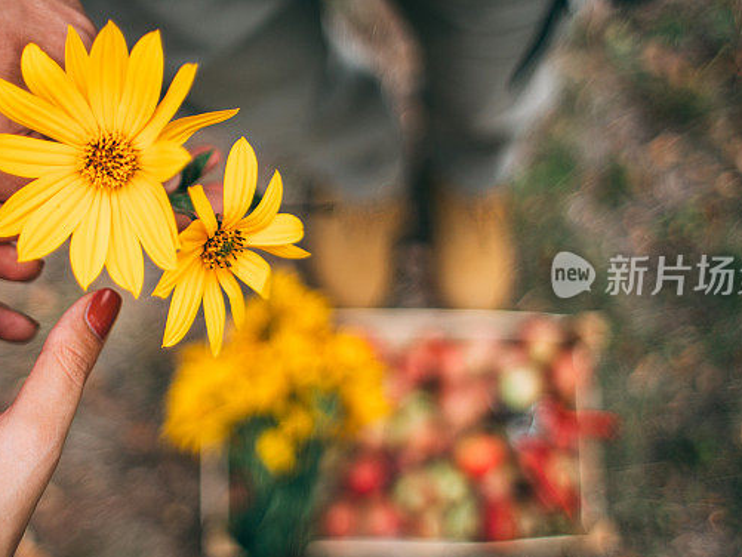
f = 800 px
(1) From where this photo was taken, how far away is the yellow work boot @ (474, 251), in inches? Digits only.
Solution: 37.1
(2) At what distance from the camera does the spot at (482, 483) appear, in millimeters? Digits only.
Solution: 854
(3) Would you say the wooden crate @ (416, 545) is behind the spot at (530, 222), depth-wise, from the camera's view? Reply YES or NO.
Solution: NO
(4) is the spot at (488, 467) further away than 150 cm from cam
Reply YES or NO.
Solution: NO
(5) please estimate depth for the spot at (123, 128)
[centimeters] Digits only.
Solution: 40.6
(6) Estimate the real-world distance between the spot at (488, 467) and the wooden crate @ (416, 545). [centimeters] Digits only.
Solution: 11.2
